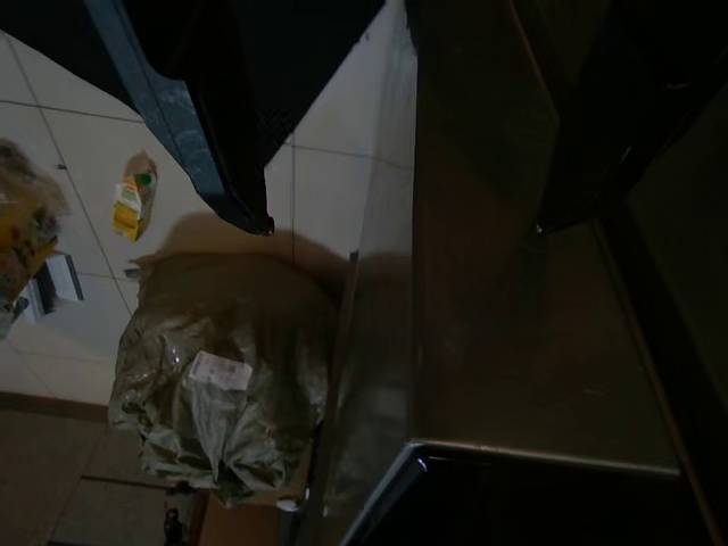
From where this photo was taken, how far away is the bulging plastic sack at x=223, y=375 (inches)? Leave out the unit.

37.3

Camera distance of the surface at x=3, y=154 (inches)? Leave out the unit.

39.6

Give the depth of the surface at x=9, y=249 relative to the camera. Answer in inches. Leave out the unit.

40.8

How far does the surface at x=85, y=287 lie from the point of view of this shot (inches)? Leave out the unit.

52.4

Could you work out the distance between the surface at x=33, y=258 and the bulging plastic sack at x=223, y=375 (inches)? Leave out the unit.

23.9

nearer the camera? the surface at x=33, y=258 or the surface at x=167, y=339

surface at x=167, y=339

Estimate how far from the lens the surface at x=256, y=482 is. Answer in inches. Leave out the unit.

40.5

Based on this photo, what's the distance between the surface at x=167, y=339 and the surface at x=282, y=373 (inches)? Leave out the unit.

10.0

